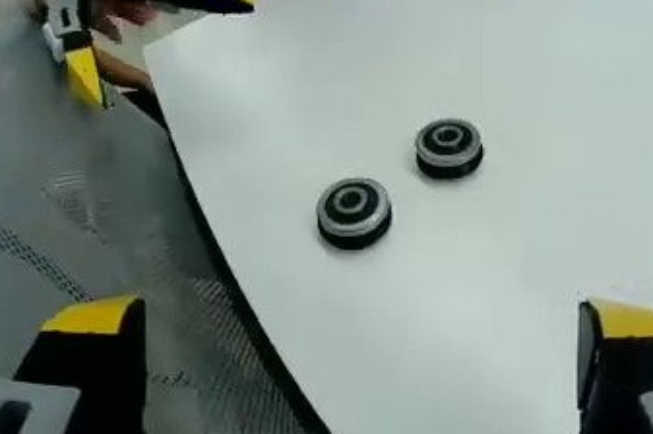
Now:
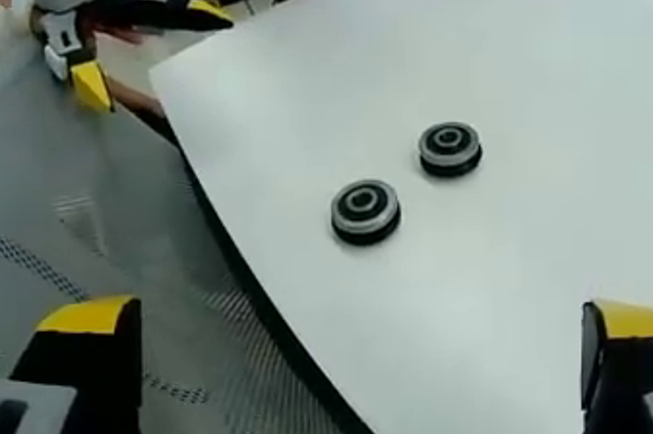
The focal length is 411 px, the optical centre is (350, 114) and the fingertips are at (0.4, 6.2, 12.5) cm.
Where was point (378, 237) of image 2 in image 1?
[368, 240]
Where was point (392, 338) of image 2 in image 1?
[376, 346]
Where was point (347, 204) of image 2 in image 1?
[335, 204]
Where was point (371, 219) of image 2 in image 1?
[360, 222]
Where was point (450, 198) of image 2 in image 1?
[447, 200]
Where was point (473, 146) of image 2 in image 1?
[474, 146]
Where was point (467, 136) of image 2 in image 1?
[468, 135]
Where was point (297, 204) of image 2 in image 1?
[284, 203]
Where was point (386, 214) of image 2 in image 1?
[376, 215]
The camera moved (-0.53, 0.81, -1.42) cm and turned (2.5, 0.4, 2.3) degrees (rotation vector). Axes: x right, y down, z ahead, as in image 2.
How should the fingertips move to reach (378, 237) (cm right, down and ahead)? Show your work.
In image 1: (368, 240)
Lens distortion: small
Corrected for the turn = (368, 240) rotated by (-2.5, -0.4, -2.3) degrees = (371, 259)
Shift in y = 259 - 237 = 22 px
Pixels from centre = 259 - 114 = 145 px
Depth = (focal length · move down - pixels from centre · move ahead) / shift = (411 · 0.81 - 145 · (-1.42)) / 22 = (332.91 - (-205.9)) / 22 = 538.81 / 22 = 24.5 cm
Right of the camera ≈ 1.8 cm
Down from the camera ≈ 7.6 cm
Offset = (right, down, depth) - fingertips = (1.8, 7.6, 24.5) - (0.4, 6.2, 12.5) = (1.4, 1.4, 12.0) cm
Is that point where the fingertips would close? no
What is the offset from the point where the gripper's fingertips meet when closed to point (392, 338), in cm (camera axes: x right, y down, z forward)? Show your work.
In image 1: (376, 346)
Lens distortion: too large to triangulate
Depth ≈ 18.5 cm
Right of the camera ≈ 2.1 cm
Down from the camera ≈ 11.3 cm
Offset = (right, down, depth) - fingertips = (2.1, 11.3, 18.5) - (0.4, 6.2, 12.5) = (1.7, 5.1, 6.0) cm
Is that point where the fingertips would close? no
